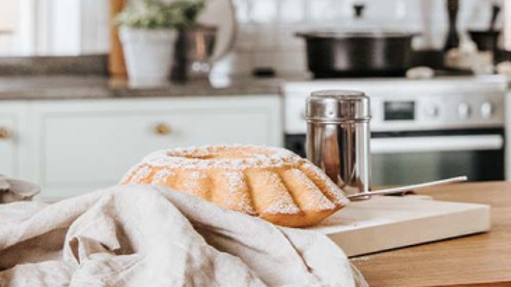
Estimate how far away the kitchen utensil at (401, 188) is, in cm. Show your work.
Edges: (347, 199), (468, 180)
Physical size ~ 14.0 cm
Size in the image = sqrt((468 - 347)**2 + (199 - 180)**2) = 122 px
Focal length ~ 1560 px
Distance from the camera = focal length * physical size / size in the image = 1560 * 14.0 / 122 = 179.0 cm
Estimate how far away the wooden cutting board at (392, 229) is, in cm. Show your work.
Edges: (324, 234), (485, 204)
Physical size ~ 17.3 cm
Size in the image = sqrt((485 - 324)**2 + (234 - 204)**2) = 164 px
Distance from the camera = focal length * physical size / size in the image = 1560 * 17.3 / 164 = 164.6 cm
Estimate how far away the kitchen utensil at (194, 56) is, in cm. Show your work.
Edges: (196, 24), (196, 81)
Physical size ~ 18.0 cm
Size in the image = 81 - 24 = 57 px
Distance from the camera = focal length * physical size / size in the image = 1560 * 18.0 / 57 = 492.6 cm
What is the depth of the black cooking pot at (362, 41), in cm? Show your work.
Edges: (297, 36), (414, 33)
Physical size ~ 36.3 cm
Size in the image = sqrt((414 - 297)**2 + (36 - 33)**2) = 117 px
Distance from the camera = focal length * physical size / size in the image = 1560 * 36.3 / 117 = 484.0 cm
